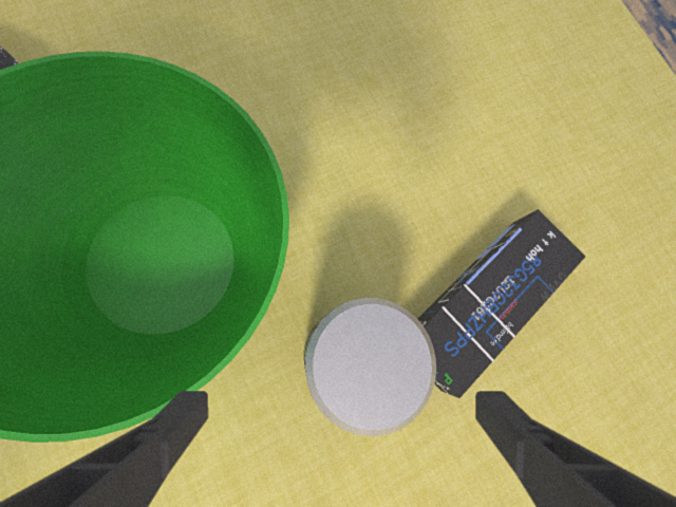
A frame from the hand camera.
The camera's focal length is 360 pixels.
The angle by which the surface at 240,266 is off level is 60°.
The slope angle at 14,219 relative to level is 65°.
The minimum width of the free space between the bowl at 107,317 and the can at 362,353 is 1 in.
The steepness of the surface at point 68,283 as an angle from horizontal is 60°.
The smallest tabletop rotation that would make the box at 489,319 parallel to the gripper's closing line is 43°.
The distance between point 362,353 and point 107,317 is 9 in.
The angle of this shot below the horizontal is 76°.
